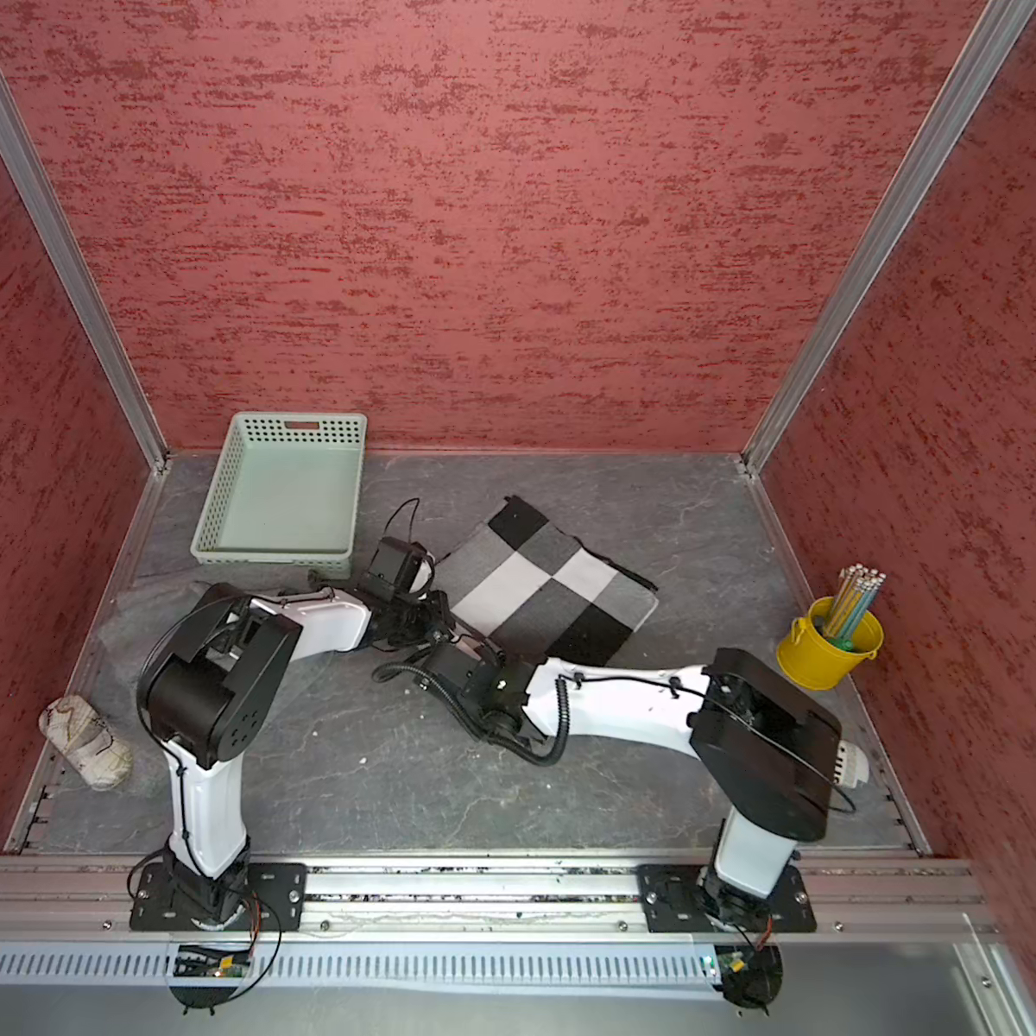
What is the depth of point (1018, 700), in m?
0.713
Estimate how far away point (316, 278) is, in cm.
96.9
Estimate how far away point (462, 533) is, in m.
1.113
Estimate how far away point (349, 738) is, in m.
0.882
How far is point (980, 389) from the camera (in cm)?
76.8
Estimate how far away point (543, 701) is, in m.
0.598
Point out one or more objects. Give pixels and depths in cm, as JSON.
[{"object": "crumpled beige rag", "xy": [91, 745], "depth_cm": 83.8}, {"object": "pale green plastic basket", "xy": [283, 489], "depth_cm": 119.6}, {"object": "colored pencils bundle", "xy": [856, 587], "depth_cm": 84.8}]
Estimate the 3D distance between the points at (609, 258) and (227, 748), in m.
0.844
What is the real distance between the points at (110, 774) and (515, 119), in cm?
99.7
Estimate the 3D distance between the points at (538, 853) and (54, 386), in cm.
95.7
